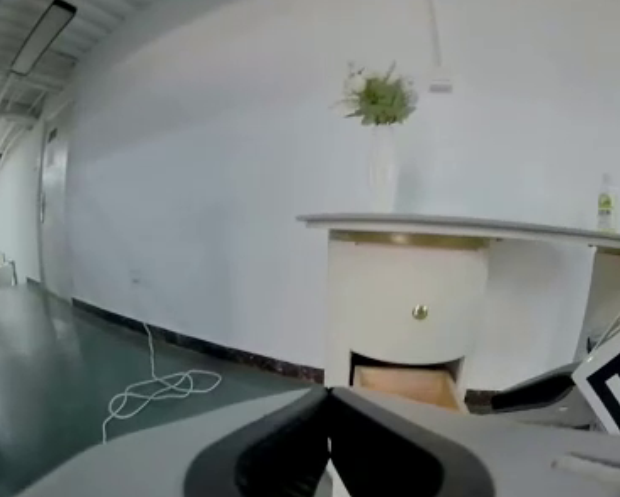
Input: Is the spot at <105, 215> at a shallower depth than the spot at <333, 244>?
Output: No
Input: Which is nearer to us in this shot, the spot at <107, 149> or the spot at <436, 316>?
Output: spot at <436, 316>
Input: For the log: distance between the spot at <436, 316> and the spot at <107, 342>, in metres? Digits only.
Output: 1.91
Input: Where along the depth axis is the spot at <357, 88>, counting from the camera, in metres? Digits only.
Output: 0.49
Input: Camera-to-spot at <225, 274> range, in metres? Digits only.
Output: 1.26
Input: Checking: how far is the spot at <107, 342> from my camera right now, in metres? Digits only.
Output: 1.39
Input: Estimate the distance that separates the spot at <333, 244> and the spot at <357, 88>. Answer in metres. Digits only.
Output: 0.34
Input: How far is the spot at <105, 215> located from the spot at <107, 149>, in metres? Digits only.
Output: 0.50
